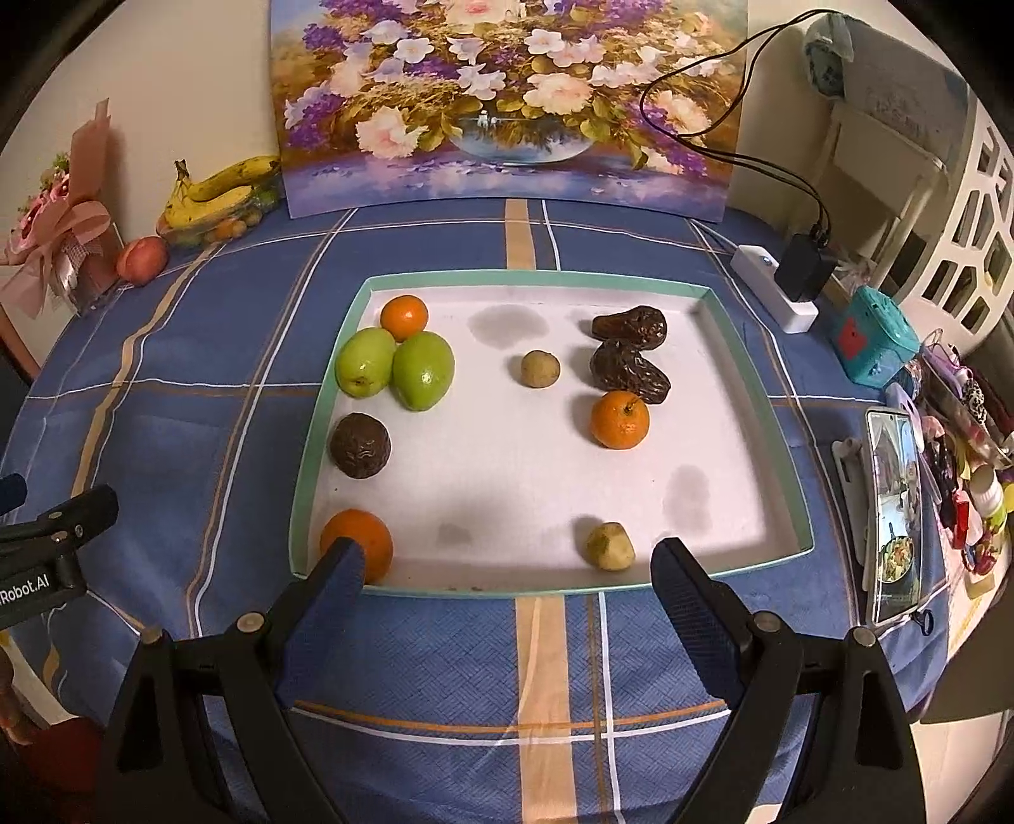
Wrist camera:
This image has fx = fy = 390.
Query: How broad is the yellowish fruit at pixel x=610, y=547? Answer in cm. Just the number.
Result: 2.3
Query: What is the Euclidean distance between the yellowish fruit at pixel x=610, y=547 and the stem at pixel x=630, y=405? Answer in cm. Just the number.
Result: 8.1
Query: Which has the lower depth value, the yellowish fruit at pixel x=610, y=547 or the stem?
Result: yellowish fruit
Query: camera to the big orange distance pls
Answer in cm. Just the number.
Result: 17.4
